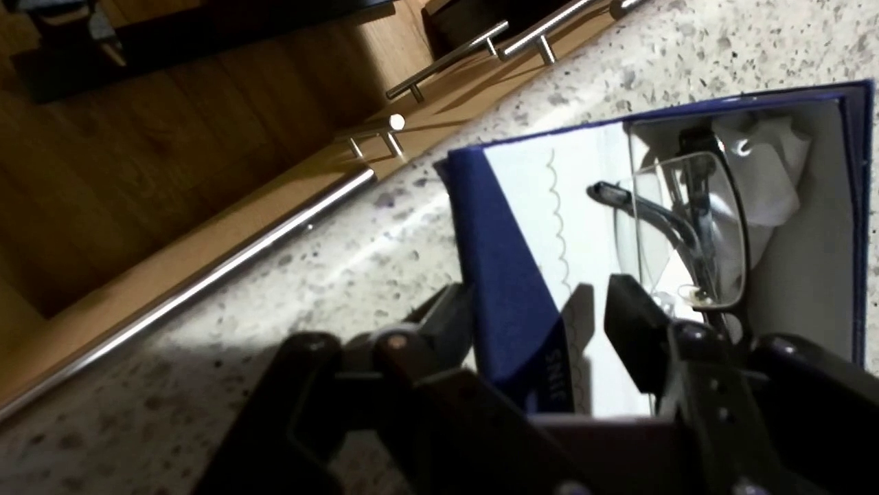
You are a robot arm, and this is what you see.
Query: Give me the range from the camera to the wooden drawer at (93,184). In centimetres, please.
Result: It's 98.7 cm away.
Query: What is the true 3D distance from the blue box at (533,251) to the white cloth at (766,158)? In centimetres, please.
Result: It comes to 8.6 cm.
